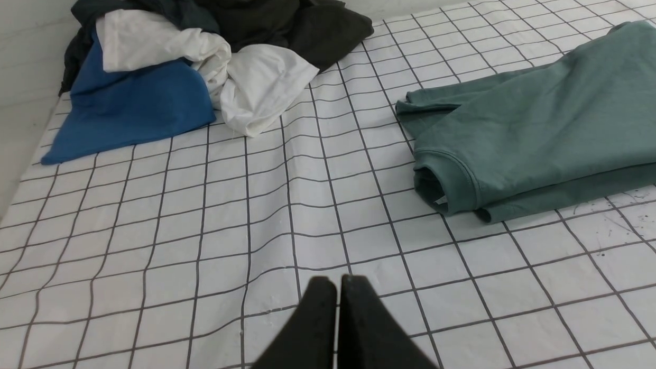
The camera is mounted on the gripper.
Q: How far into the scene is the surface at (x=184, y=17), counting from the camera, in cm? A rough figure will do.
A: 63
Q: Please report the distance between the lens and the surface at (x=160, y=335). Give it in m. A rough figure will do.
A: 0.40
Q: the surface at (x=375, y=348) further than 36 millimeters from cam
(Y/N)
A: Y
